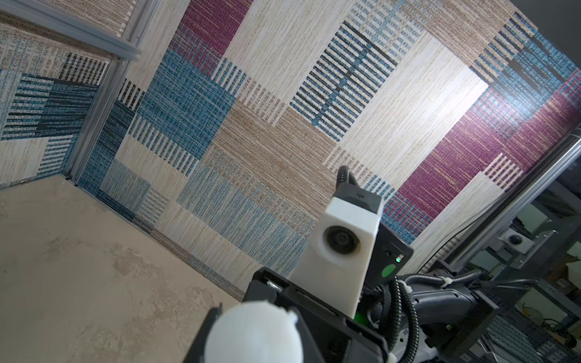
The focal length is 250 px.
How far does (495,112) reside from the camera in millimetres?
674

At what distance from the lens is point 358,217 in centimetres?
15.6

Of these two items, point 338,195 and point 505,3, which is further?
point 505,3

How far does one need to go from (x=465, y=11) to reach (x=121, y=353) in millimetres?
947

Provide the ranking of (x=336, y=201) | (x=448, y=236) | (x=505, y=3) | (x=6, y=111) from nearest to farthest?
(x=336, y=201), (x=6, y=111), (x=505, y=3), (x=448, y=236)

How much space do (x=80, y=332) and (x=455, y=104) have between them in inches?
35.39

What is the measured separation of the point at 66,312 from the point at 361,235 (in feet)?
1.694

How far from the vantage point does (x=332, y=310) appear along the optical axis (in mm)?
175

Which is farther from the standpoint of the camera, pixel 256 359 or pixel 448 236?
pixel 448 236

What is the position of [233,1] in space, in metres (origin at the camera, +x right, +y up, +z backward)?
(-0.140, 0.404, -0.577)

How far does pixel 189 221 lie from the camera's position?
71.1 cm

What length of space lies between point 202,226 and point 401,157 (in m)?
0.578

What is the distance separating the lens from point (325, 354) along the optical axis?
0.081 meters

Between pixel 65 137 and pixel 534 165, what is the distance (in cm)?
120.2

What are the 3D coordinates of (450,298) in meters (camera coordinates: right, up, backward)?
(0.226, -0.159, -0.397)

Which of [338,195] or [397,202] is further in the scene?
[397,202]

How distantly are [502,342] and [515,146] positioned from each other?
0.445m

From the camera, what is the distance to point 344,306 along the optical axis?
6.88 inches

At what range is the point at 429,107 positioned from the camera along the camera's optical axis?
658 mm

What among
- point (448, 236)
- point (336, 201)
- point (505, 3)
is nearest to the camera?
point (336, 201)

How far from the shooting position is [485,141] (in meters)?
0.694

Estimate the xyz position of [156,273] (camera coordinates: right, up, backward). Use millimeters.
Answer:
(-335, -214, -571)

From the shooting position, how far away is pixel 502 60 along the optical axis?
0.641 meters
